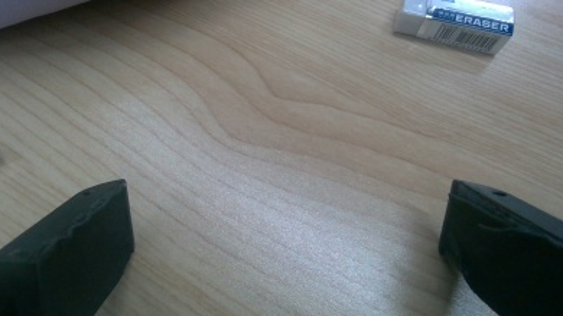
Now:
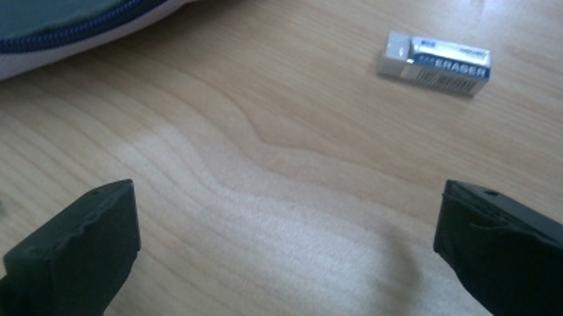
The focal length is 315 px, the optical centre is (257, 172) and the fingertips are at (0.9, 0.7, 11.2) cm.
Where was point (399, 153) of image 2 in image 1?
[417, 109]
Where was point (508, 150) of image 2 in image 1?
[532, 108]
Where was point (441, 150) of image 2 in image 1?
[461, 107]
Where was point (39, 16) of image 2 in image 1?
out of view
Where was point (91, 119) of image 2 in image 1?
[96, 72]
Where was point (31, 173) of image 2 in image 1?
[30, 124]
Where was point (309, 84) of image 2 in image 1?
[322, 41]
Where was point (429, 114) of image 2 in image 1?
[448, 72]
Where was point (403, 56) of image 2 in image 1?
[422, 11]
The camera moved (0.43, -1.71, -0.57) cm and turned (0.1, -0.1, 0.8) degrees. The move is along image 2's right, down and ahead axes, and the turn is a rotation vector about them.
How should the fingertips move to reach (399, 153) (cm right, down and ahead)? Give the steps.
In image 1: (417, 109)
Lens distortion: small
With the camera's turn undone = (417, 109) rotated by (-0.1, 0.1, -0.8) degrees = (417, 107)
Parallax in y = 107 − 153 = -46 px
Pixels from centre = 107 − 172 = -65 px
Depth = (focal length × move down − pixels from centre × move ahead) ÷ parallax = (315 × (-1.71) − (-65) × (-0.57)) ÷ (-46) = (-538.65 − 37.05) ÷ (-46) = -575.7 ÷ (-46) = 12.5 cm
Right of the camera = (x − centre x) × depth ÷ focal length = (399 − 257) × 12.5 ÷ 315 = 5.6 cm
Down from the camera = (y − centre y) × depth ÷ focal length = (153 − 172) × 12.5 ÷ 315 = -0.8 cm
Offset = (right, down, depth) − fingertips = (5.6, -0.8, 12.5) − (0.9, 0.7, 11.2) = (4.7, -1.5, 1.3) cm
Between the fingers? no
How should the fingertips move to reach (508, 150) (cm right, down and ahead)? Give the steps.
In image 1: (532, 108)
Lens distortion: small
With the camera's turn undone = (532, 108) rotated by (-0.1, 0.1, -0.8) degrees = (532, 105)
Parallax in y = 105 − 150 = -45 px
Pixels from centre = 105 − 172 = -67 px
Depth = (focal length × move down − pixels from centre × move ahead) ÷ parallax = (315 × (-1.71) − (-67) × (-0.57)) ÷ (-45) = (-538.65 − 38.19) ÷ (-45) = -576.84 ÷ (-45) = 12.8 cm
Right of the camera = (x − centre x) × depth ÷ focal length = (508 − 257) × 12.8 ÷ 315 = 10.2 cm
Down from the camera = (y − centre y) × depth ÷ focal length = (150 − 172) × 12.8 ÷ 315 = -0.9 cm
Offset = (right, down, depth) − fingertips = (10.2, -0.9, 12.8) − (0.9, 0.7, 11.2) = (9.3, -1.6, 1.6) cm
Between the fingers? no
